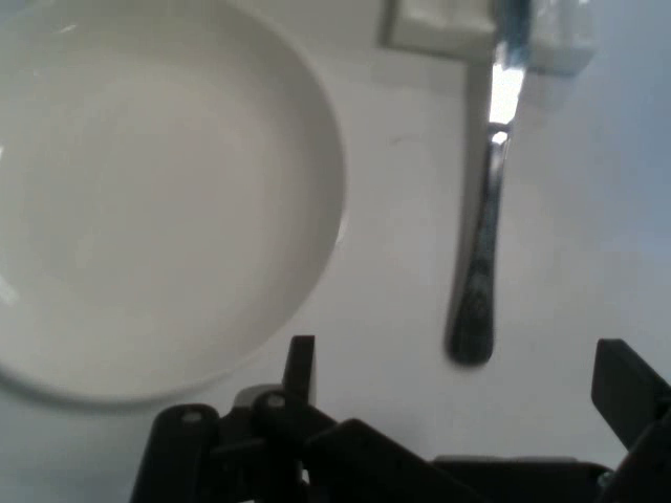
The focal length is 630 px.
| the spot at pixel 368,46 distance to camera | 33.3 centimetres |
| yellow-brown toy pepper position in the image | not visible |
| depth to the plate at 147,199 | 29.3 centimetres |
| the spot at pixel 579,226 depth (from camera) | 32.6 centimetres |
